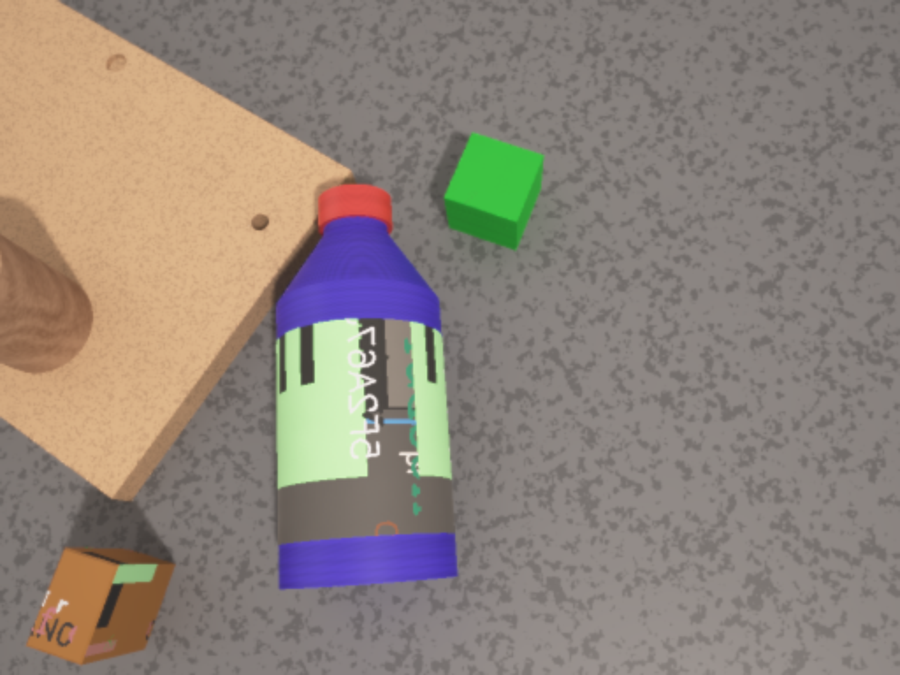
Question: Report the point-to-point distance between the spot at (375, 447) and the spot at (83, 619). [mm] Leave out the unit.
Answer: 117

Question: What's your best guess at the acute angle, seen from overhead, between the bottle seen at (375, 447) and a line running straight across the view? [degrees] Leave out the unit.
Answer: 86

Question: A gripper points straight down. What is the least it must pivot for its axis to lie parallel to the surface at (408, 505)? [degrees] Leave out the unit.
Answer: 54

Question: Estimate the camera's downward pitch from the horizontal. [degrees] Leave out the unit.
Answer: 74

